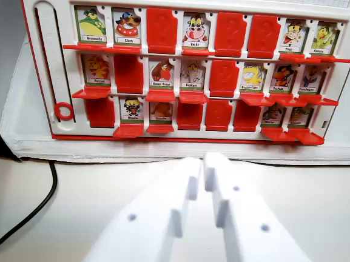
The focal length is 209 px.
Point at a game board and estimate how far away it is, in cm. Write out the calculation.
Pixel: (193, 69)
Edge pixels: (37, 72), (347, 72)
Apparent span = 347 - 37 = 310 px
Real span ~ 31.1 cm
Depth = focal length * real span / apparent span = 209 * 31.1 / 310 = 21.0 cm
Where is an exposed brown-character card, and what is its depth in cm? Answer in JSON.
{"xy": [161, 73], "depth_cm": 21.3}
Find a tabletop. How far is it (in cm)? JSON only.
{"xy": [93, 200], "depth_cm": 23.4}
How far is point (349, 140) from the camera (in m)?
0.27
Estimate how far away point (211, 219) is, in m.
0.24
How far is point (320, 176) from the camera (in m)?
0.27
